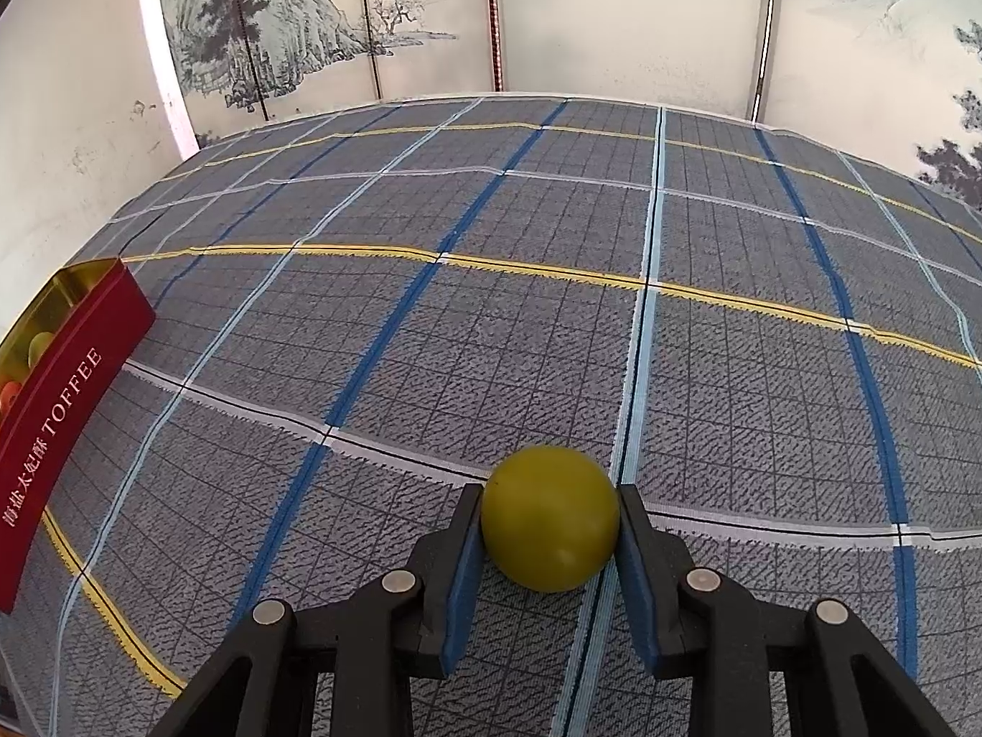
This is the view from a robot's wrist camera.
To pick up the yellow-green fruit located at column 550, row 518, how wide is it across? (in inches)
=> 1.3
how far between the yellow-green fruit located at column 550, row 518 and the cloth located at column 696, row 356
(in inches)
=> 4.0
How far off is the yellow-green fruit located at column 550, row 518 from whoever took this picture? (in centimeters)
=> 9.4
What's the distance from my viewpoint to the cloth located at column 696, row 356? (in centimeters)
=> 16.6
